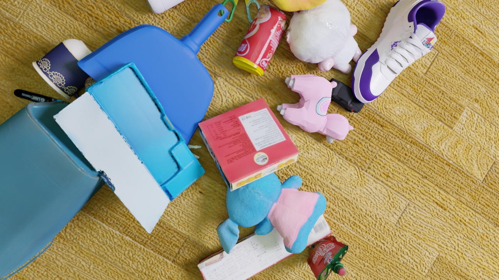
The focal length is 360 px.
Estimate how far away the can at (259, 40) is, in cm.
70.7
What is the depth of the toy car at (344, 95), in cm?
74.7
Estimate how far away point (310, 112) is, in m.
0.686
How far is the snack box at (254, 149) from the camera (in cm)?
68.0
